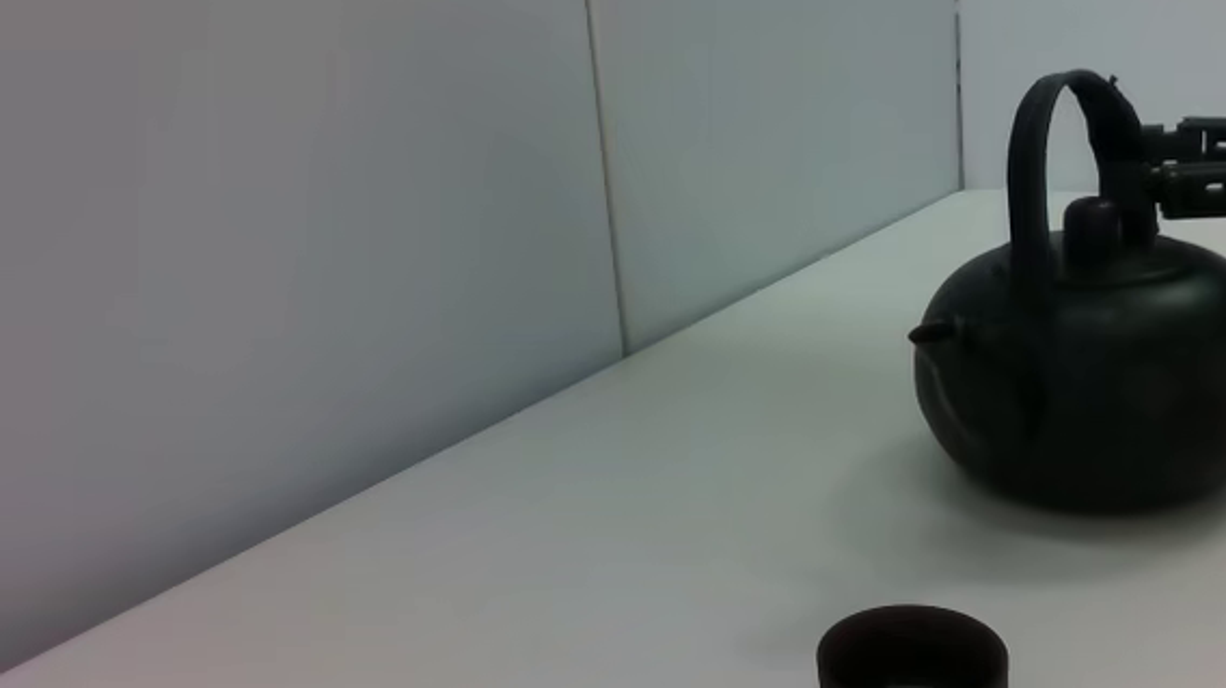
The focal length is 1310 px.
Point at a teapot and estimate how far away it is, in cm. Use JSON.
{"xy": [1101, 367], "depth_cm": 45.4}
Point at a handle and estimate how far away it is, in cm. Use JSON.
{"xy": [1041, 141], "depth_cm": 46.6}
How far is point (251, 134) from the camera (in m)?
0.519
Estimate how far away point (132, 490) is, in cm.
50.0
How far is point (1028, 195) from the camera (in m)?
0.465
